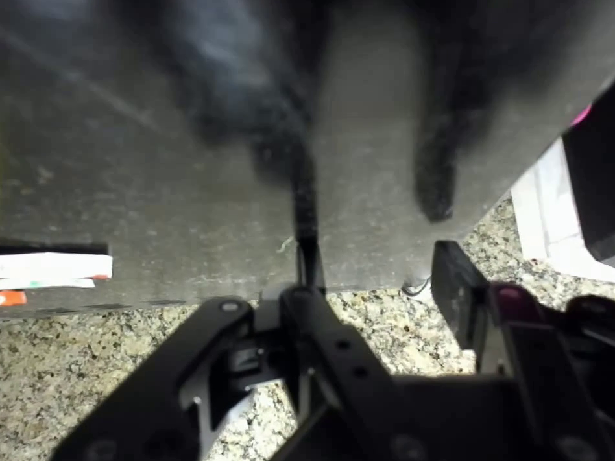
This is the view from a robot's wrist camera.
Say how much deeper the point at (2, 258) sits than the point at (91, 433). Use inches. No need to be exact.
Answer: 3 inches
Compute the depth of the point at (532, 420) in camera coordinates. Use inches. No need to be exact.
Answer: 3 inches
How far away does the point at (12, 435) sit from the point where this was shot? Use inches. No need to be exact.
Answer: 17 inches
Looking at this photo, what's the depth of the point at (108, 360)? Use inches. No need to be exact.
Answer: 17 inches
